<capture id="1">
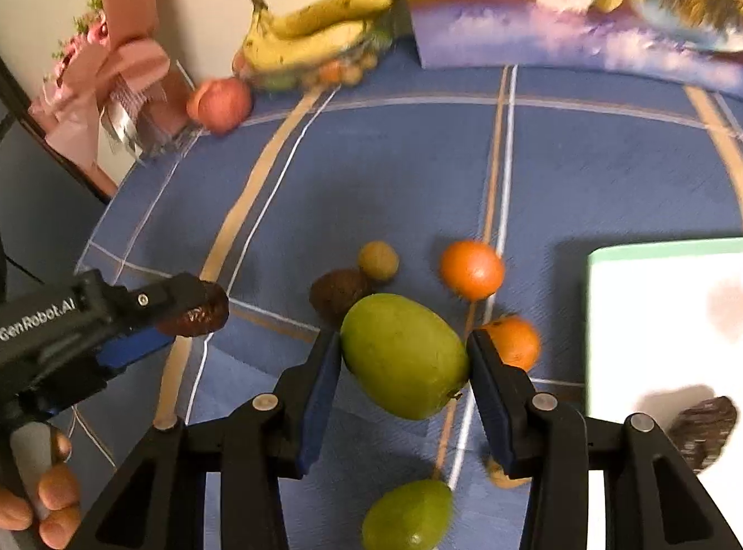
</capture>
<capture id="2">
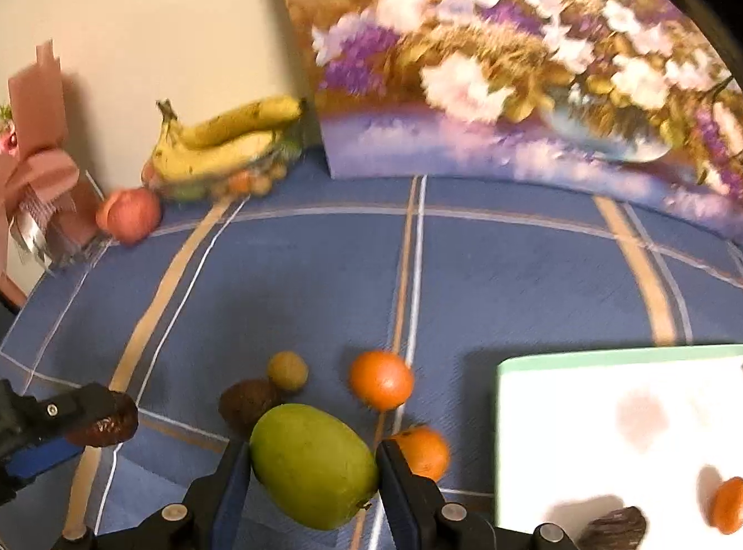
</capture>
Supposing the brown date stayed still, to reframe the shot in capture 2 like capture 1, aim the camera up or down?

down

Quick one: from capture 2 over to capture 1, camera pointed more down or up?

down

